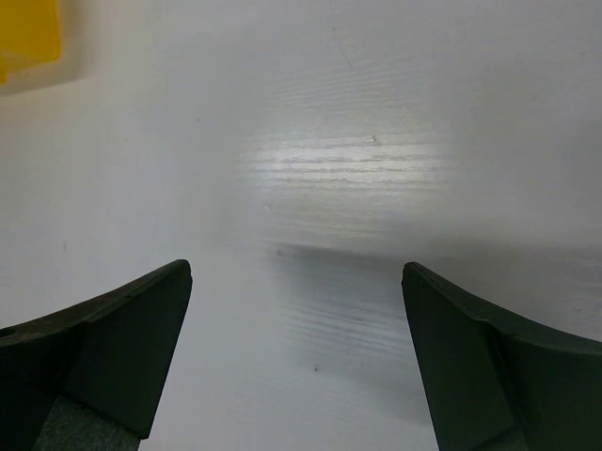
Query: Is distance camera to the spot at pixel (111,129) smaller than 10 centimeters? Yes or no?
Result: No.
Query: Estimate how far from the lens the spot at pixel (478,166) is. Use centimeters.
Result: Approx. 14.3 centimeters.
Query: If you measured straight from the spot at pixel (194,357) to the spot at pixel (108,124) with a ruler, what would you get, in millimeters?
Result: Approx. 157 millimeters.
